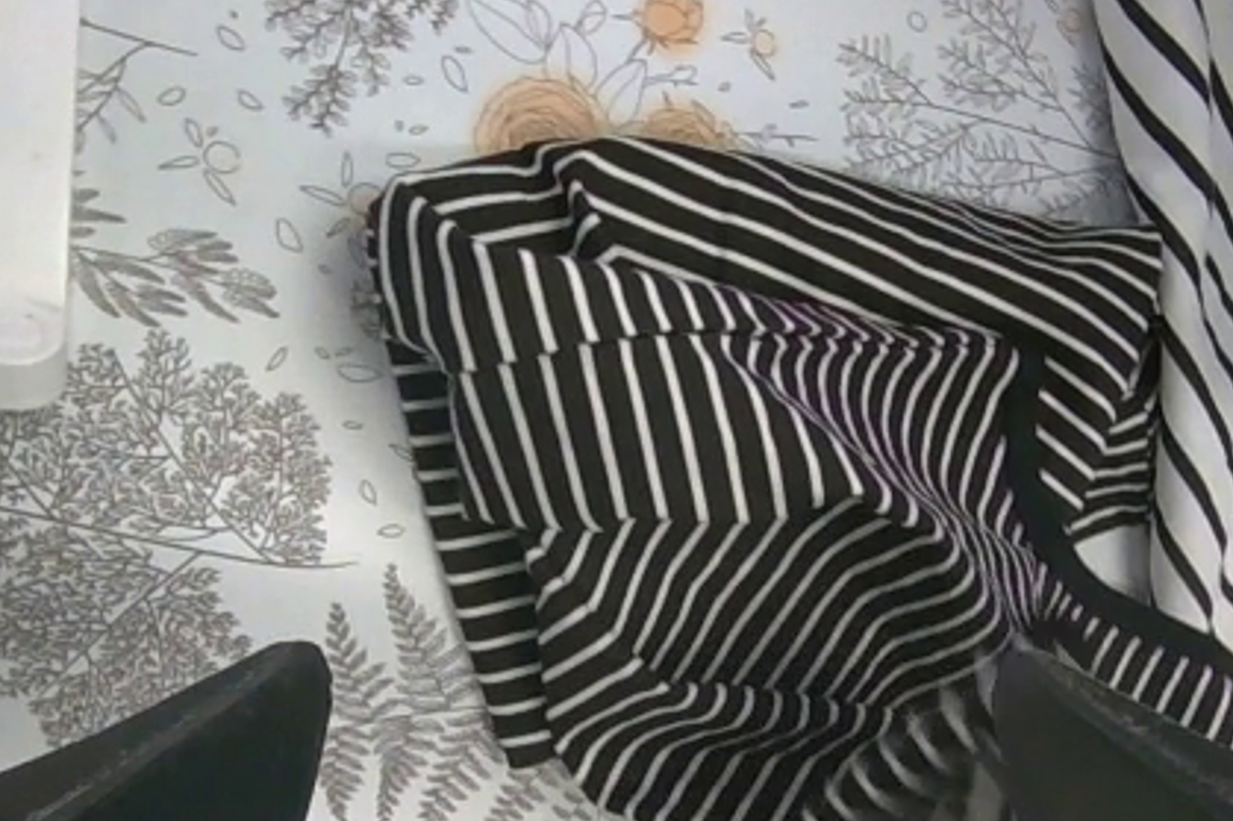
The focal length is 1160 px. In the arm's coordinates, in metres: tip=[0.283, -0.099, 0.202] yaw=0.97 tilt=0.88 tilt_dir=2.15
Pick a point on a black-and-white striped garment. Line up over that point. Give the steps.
Black-and-white striped garment: at (772, 436)
Where the gripper would land: (384, 552)
Offset right in the image ≈ 0.086 m
Offset up in the image ≈ 0.032 m
Image right, in the arm's axes = (cos(yaw), sin(yaw)) = (cos(0.97), sin(0.97)) = (0.565, 0.825)
Image up, in the arm's axes = (-sin(yaw), cos(yaw)) = (-0.825, 0.565)
Move = offset right · image right + offset up · image up = 0.086 · (0.565, 0.825) + 0.032 · (-0.825, 0.565) = (0.022, 0.089) m
Target = tip + move = (0.283, -0.099) + (0.022, 0.089) = (0.305, -0.010) m
Length of the move = √(0.022² + 0.089²) = 0.092 m
Lined up before the move (within 0.02 m)? 0.092 ≥ 0.02, so no
